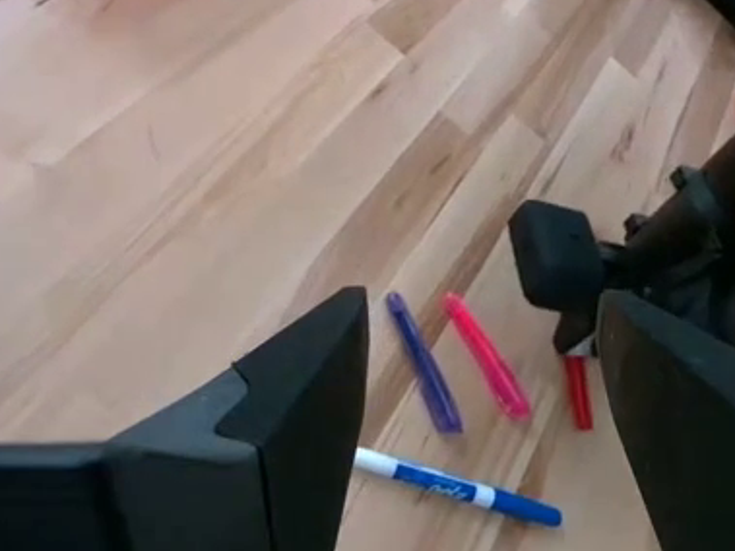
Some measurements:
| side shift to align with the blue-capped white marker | Left 0.043 m. |
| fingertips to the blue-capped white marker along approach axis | 0.168 m. |
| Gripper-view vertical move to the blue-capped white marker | Down. |
